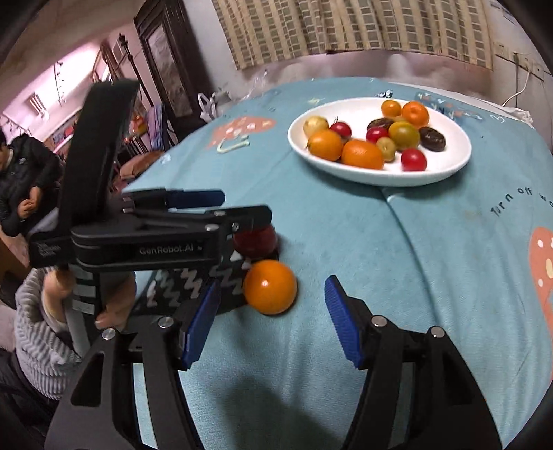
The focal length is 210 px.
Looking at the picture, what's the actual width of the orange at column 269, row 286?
It's about 4 cm across.
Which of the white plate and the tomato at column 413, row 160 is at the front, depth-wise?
The tomato is nearer.
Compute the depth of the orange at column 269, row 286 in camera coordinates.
About 13 cm.
